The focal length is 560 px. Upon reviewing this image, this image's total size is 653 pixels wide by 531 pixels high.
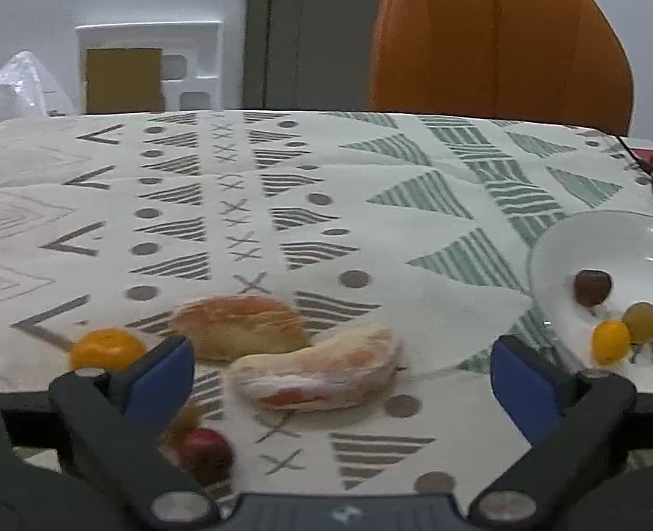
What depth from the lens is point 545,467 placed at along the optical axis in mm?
69

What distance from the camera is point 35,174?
1.337 ft

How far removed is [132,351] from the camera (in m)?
0.241

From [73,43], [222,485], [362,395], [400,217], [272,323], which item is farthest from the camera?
[73,43]

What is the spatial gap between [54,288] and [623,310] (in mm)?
351

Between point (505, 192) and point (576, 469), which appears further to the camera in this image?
point (505, 192)

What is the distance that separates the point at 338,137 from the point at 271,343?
0.266 meters

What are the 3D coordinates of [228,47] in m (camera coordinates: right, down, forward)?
(-0.307, -0.661, 1.596)

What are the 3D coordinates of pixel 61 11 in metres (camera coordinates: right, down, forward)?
(-0.822, -0.753, 1.434)

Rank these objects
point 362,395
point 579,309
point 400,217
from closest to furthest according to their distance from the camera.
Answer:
point 362,395 → point 579,309 → point 400,217

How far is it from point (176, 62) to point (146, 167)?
1.309 meters

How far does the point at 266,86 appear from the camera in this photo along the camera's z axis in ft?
5.556

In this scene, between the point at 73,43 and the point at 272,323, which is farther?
the point at 73,43

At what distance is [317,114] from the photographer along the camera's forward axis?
53.6 cm

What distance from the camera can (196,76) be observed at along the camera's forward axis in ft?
5.291

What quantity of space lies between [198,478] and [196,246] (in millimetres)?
169

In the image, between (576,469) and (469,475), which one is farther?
(469,475)

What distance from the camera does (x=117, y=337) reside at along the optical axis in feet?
0.805

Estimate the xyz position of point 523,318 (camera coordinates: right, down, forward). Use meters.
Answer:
(0.116, 0.033, 0.317)

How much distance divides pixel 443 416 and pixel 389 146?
0.927 feet

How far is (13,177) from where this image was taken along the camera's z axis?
39.9 cm

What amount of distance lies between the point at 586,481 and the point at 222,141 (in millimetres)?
442

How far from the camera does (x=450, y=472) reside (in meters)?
0.235
